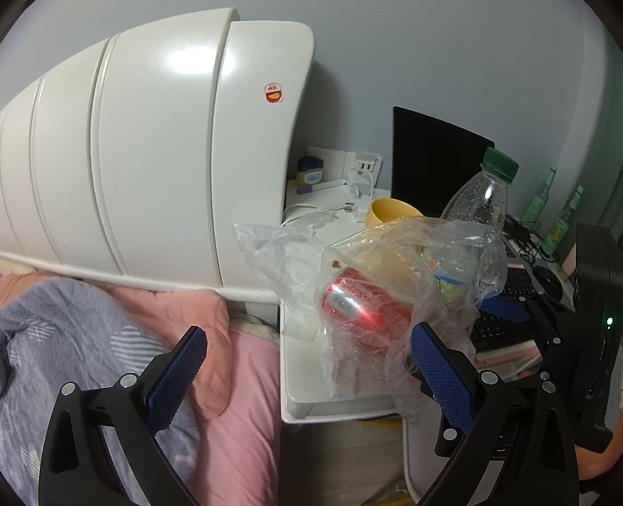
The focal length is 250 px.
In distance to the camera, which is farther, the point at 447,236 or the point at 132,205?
the point at 132,205

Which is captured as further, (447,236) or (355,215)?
(355,215)

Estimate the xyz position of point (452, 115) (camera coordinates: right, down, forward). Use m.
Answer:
(0.318, -0.312, 0.438)

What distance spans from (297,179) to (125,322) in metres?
0.45

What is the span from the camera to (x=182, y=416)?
331 mm

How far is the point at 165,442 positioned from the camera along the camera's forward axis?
11.75 inches

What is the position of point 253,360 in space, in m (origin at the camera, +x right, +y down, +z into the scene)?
(-0.118, 0.220, 0.471)

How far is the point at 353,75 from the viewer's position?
0.40 meters

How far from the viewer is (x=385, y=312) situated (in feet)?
0.70

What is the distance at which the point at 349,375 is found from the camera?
0.23m

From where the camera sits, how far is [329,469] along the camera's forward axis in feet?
2.10

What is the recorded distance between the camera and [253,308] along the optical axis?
0.56 metres

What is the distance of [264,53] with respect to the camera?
274mm

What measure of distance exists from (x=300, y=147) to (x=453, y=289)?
41.9 cm

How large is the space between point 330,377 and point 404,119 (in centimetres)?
46.4

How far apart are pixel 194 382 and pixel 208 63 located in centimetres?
54.0

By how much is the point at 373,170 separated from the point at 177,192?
1.335 feet

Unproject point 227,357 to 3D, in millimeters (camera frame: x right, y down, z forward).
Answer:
(-163, 204, 440)

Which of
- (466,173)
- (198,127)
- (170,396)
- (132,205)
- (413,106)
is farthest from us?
(466,173)

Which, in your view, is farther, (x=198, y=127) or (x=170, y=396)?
(x=198, y=127)

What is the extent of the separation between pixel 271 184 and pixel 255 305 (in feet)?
0.97

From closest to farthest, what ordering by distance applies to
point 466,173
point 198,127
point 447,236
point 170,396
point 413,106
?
point 170,396
point 447,236
point 198,127
point 413,106
point 466,173

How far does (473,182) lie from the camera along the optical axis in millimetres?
172
